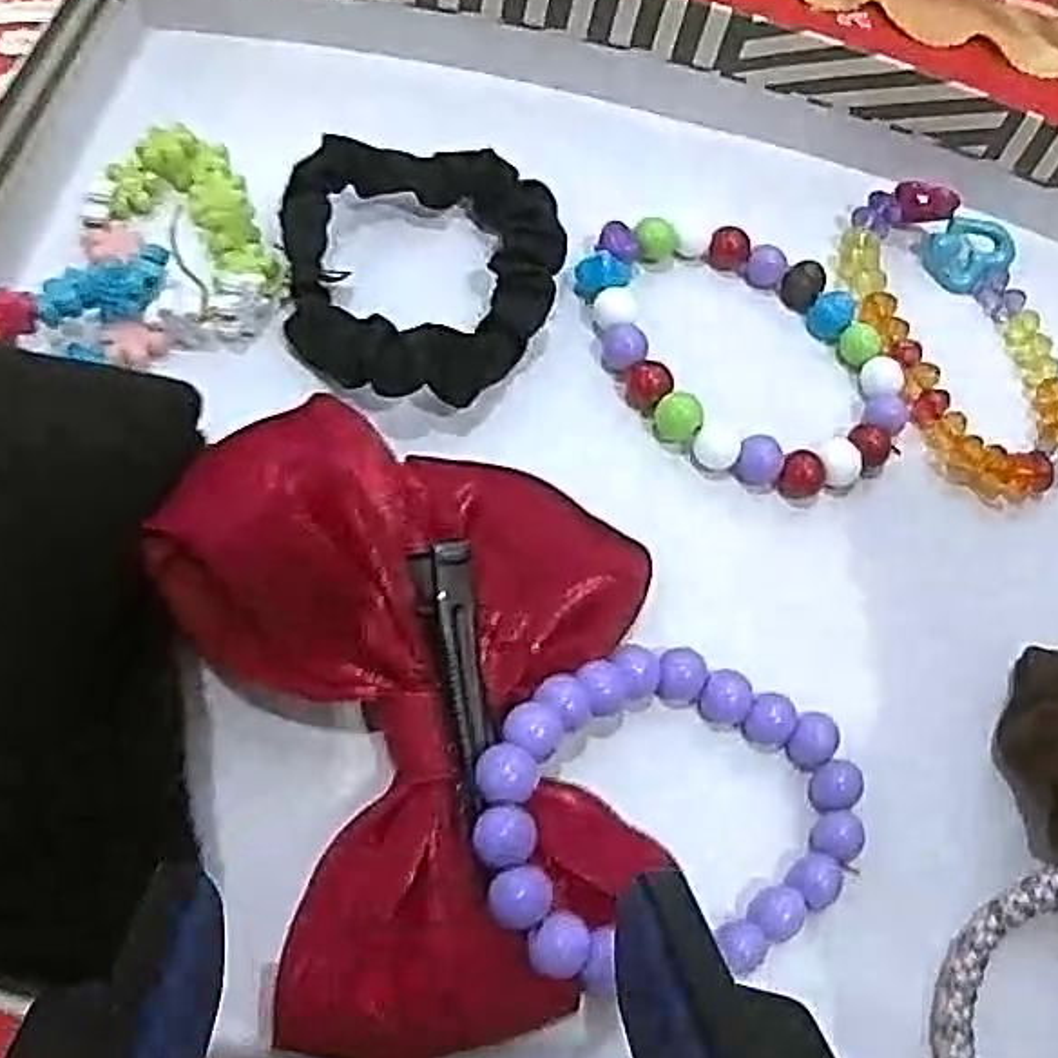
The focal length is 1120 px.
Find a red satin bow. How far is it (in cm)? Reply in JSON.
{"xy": [281, 542], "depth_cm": 17.2}
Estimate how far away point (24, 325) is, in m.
0.196
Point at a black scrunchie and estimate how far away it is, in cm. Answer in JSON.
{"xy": [361, 354], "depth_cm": 20.2}
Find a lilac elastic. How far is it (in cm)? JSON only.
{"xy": [522, 903], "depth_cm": 15.9}
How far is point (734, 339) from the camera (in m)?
0.225
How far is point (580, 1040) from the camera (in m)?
0.174
